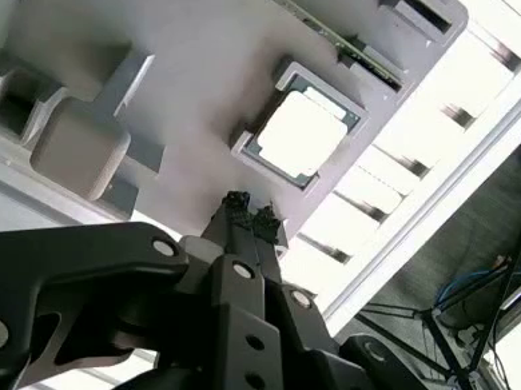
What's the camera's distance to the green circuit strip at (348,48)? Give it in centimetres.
28.4 centimetres
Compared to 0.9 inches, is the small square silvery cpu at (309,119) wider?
Yep
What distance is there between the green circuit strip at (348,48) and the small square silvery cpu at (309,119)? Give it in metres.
0.043 metres
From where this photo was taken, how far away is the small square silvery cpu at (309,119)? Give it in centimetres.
30.8 centimetres
